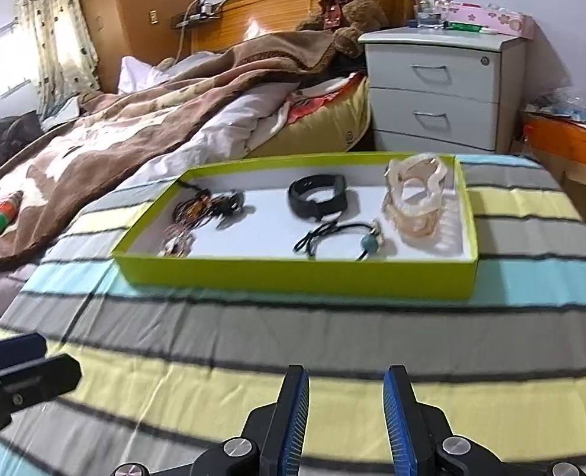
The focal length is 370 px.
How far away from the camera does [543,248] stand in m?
0.224

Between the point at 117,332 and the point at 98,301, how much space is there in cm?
5.3

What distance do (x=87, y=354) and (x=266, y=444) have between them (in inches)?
8.66

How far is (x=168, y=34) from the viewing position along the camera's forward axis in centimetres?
187.6

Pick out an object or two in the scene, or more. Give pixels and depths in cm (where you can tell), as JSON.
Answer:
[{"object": "lime-green tray", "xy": [299, 282], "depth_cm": 23.0}, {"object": "black band", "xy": [316, 196]}, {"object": "black cord hair tie", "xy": [340, 237]}]

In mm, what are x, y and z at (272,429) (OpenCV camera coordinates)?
(-6, 47, 82)

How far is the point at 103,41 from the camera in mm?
1931

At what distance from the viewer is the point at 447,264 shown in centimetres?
19.0

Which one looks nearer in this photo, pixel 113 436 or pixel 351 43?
pixel 113 436

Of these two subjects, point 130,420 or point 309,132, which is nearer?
point 130,420

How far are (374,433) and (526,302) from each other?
0.415 ft

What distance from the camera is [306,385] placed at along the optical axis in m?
0.110

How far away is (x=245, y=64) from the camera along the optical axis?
3.645ft

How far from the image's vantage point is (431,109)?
89.4cm

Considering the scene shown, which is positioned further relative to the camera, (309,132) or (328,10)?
(328,10)

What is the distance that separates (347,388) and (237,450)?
115 millimetres

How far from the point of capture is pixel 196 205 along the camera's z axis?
34.9cm

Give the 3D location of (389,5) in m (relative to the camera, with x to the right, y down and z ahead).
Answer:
(0.310, -0.862, 1.102)
